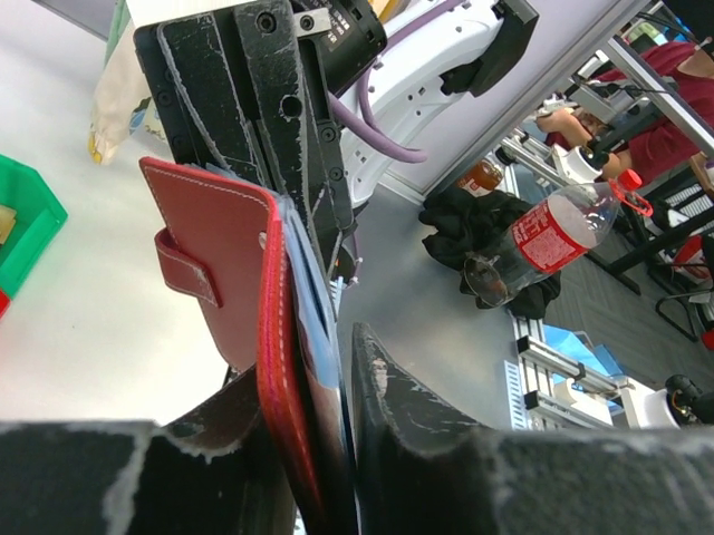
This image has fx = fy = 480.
The 3D distance between the surface at (433, 68) and the surface at (585, 473) comes to 412 millimetres.
Measured from the camera, the surface at (208, 230) is 143 millimetres away.
The surface at (19, 323) is at a depth of 459 millimetres.
The surface at (277, 408) and the surface at (19, 323) are 501 millimetres apart.
The surface at (277, 408) is at a depth of 77 millimetres.
The real-world distance between the surface at (572, 324) and the surface at (9, 54) is approximately 2912 millimetres.
